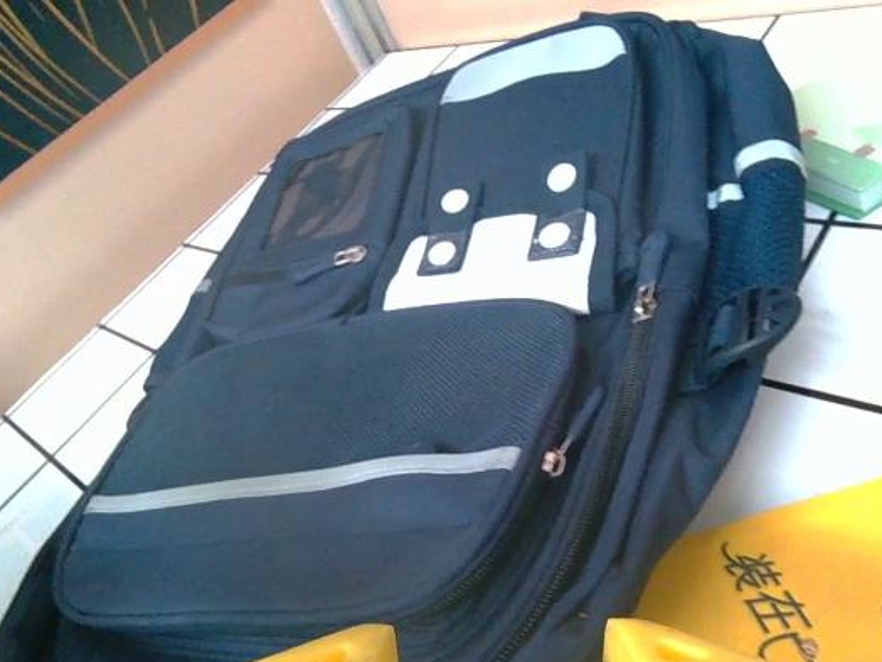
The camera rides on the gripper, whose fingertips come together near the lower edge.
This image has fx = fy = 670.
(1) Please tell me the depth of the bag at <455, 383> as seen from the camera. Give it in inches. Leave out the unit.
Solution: 10.2
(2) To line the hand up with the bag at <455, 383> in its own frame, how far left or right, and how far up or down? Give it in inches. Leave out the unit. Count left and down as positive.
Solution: [0.6, 1.3]
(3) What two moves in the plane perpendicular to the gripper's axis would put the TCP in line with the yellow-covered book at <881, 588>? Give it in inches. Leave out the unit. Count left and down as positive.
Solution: [-4.6, 2.6]
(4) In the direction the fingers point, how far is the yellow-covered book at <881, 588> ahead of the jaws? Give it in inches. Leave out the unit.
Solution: 3.5
